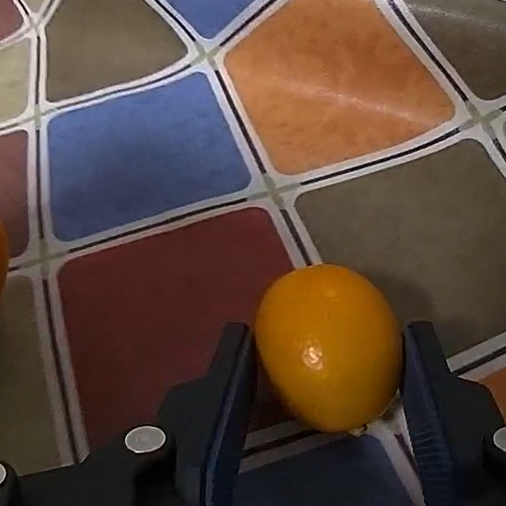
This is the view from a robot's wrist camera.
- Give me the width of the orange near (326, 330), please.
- 1.2 inches
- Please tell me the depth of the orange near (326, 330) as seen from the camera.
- 4.2 inches
